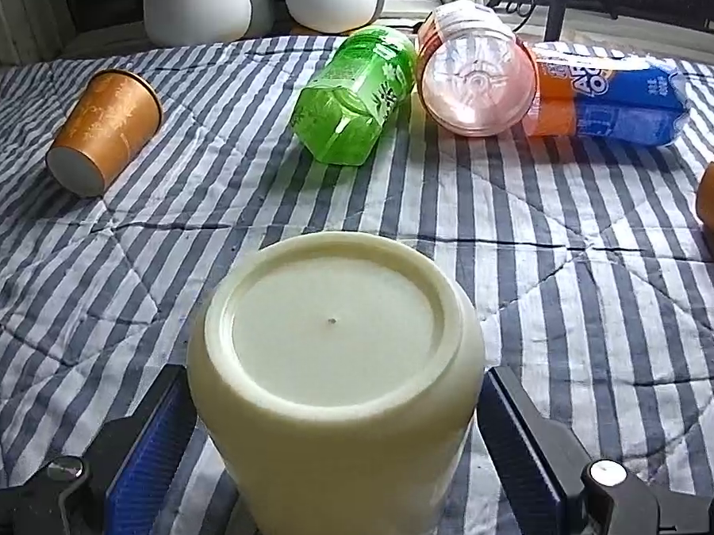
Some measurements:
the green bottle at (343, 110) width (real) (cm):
5.5
